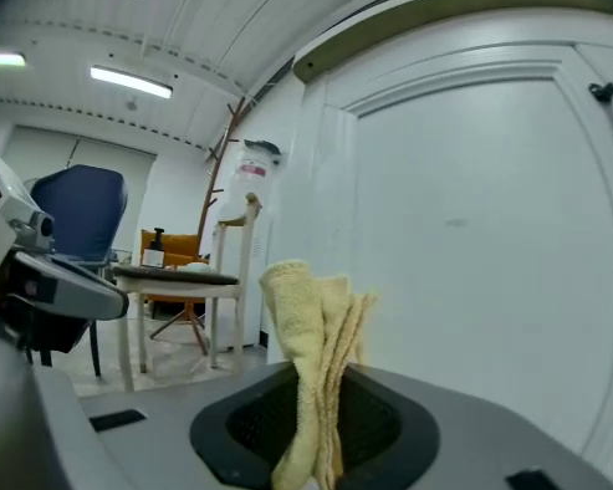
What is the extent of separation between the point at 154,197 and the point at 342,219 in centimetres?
412.8

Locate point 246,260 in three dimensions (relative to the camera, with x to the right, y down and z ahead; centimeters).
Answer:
(-17.7, 4.4, 54.6)

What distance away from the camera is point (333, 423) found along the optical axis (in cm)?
7.6

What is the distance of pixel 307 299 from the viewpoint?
0.301ft

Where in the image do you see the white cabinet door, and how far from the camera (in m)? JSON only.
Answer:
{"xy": [473, 268], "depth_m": 0.087}

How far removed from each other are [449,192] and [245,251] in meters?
0.525

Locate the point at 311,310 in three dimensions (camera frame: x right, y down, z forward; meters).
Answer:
(0.002, 0.032, 0.089)

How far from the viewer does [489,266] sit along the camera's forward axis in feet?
0.264

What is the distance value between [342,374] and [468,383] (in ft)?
0.266

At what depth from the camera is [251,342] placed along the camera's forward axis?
1041mm

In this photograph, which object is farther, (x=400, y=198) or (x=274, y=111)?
(x=274, y=111)

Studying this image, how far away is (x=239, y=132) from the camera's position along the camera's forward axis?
2.505 m

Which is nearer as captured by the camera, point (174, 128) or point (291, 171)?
point (291, 171)

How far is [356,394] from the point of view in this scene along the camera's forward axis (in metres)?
0.068

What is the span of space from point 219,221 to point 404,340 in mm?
894

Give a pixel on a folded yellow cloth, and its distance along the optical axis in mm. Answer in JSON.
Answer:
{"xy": [313, 367], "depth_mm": 79}

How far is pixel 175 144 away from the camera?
3.266 metres

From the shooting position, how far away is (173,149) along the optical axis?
324.0 centimetres

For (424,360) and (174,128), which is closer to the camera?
(424,360)
